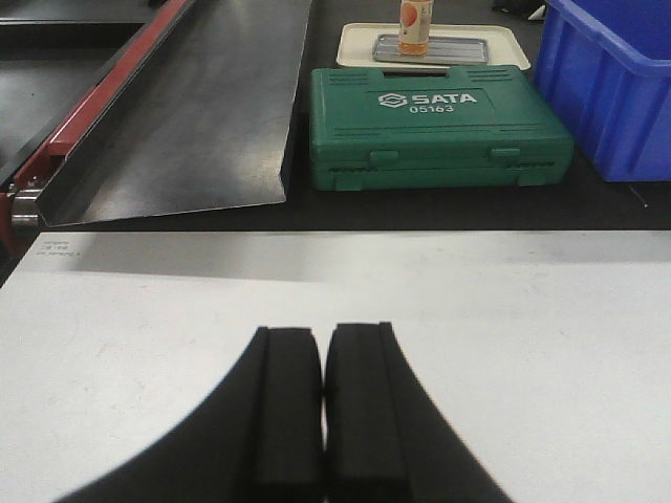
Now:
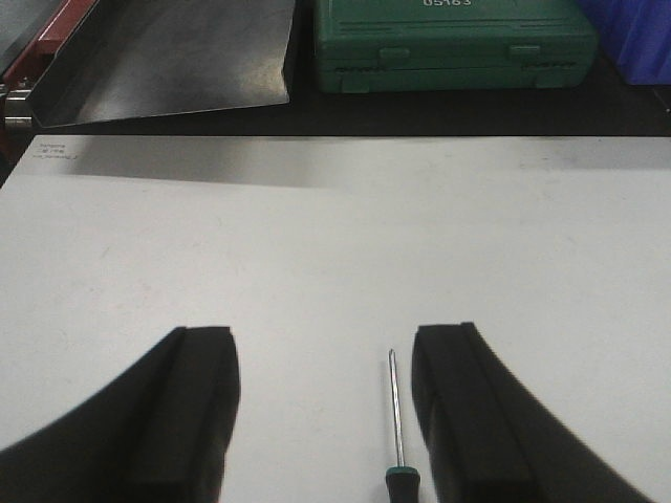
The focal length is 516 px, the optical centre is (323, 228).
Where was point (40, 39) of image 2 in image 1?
[51, 141]
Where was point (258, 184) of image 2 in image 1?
[255, 279]
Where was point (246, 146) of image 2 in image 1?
[244, 241]
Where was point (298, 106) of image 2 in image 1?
[294, 202]
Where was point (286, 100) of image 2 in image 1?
[283, 199]
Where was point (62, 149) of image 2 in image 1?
[65, 246]
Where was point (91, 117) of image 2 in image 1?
[97, 217]
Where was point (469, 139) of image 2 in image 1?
[458, 234]
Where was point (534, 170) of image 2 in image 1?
[522, 263]
